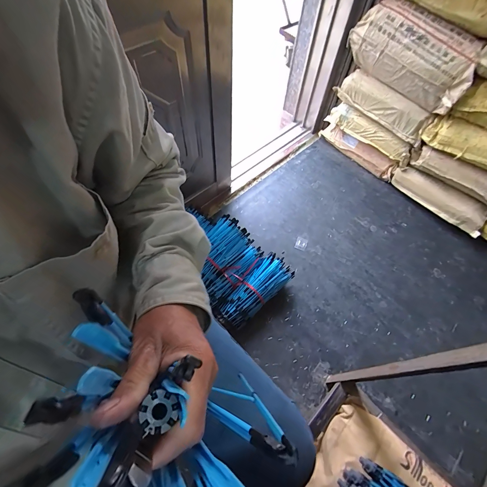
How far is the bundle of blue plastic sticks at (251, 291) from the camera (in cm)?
97.3
